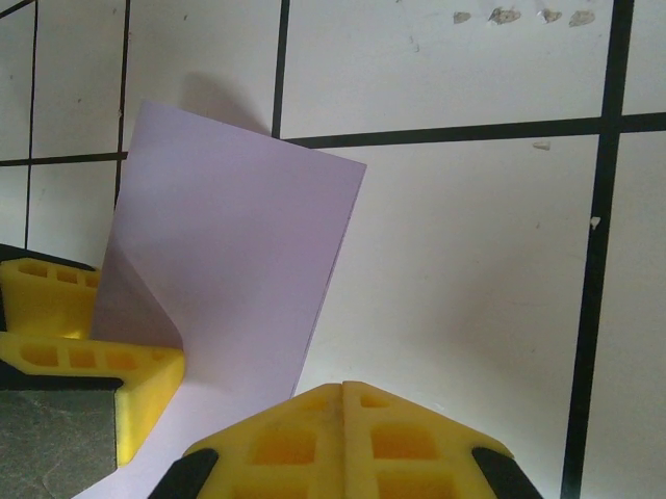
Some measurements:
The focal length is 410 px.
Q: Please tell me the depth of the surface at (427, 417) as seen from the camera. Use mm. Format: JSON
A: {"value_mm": 72}
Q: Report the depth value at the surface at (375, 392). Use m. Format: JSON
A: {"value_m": 0.083}
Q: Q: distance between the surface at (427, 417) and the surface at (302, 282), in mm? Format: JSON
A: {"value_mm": 74}
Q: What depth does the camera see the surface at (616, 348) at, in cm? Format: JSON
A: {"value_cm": 9.2}
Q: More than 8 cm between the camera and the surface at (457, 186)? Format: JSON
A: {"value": true}
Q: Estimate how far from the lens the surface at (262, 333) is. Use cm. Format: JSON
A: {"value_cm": 14.8}
